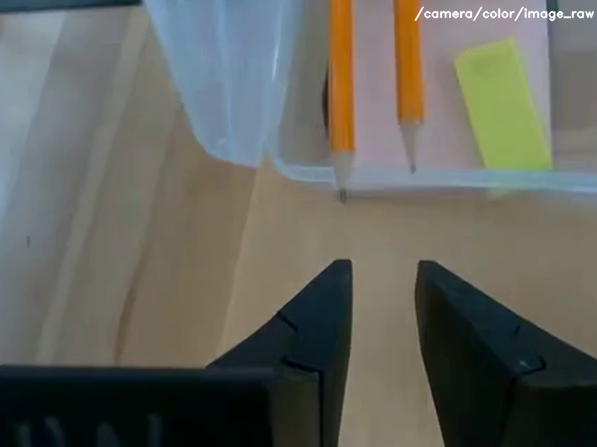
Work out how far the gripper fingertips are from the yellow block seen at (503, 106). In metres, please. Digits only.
0.081
